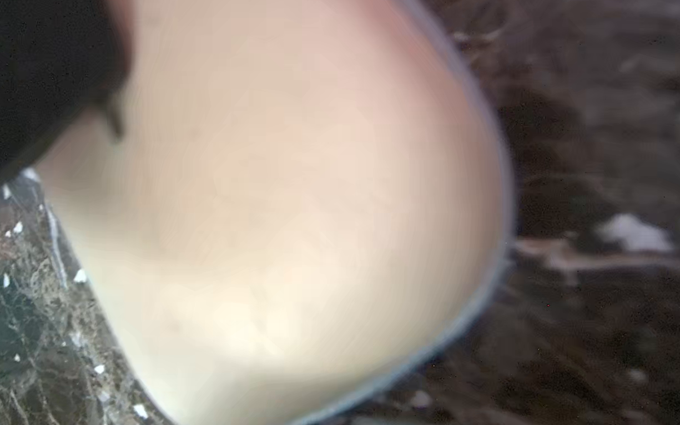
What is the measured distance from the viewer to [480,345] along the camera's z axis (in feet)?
0.269

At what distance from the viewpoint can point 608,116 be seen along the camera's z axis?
70 millimetres

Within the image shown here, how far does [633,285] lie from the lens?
0.235ft

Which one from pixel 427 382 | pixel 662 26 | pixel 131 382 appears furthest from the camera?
pixel 131 382

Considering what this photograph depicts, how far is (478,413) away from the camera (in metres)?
0.084

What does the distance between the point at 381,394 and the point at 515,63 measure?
7.1cm

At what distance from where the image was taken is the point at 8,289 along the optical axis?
0.564 ft

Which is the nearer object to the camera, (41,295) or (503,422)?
(503,422)

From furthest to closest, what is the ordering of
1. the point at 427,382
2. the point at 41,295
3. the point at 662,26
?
the point at 41,295, the point at 427,382, the point at 662,26

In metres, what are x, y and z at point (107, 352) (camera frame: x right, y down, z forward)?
(-0.093, 0.052, 0.138)

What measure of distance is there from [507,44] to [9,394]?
0.267 meters

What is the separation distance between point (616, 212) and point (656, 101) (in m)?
0.017

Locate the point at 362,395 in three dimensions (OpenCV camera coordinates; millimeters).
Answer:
(5, 41, 93)

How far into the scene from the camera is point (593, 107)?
7.1 centimetres

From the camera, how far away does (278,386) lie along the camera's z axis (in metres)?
0.074

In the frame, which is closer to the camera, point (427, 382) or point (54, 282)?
point (427, 382)

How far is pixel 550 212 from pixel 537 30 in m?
0.031

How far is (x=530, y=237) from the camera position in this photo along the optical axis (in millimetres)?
76

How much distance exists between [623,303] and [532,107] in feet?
0.113

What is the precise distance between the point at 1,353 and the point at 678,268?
0.273 m

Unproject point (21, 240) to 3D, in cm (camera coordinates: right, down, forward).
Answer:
(-15.6, 1.3, 16.1)

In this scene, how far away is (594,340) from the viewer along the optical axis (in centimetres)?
7.4

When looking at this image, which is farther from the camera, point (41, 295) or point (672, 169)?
point (41, 295)
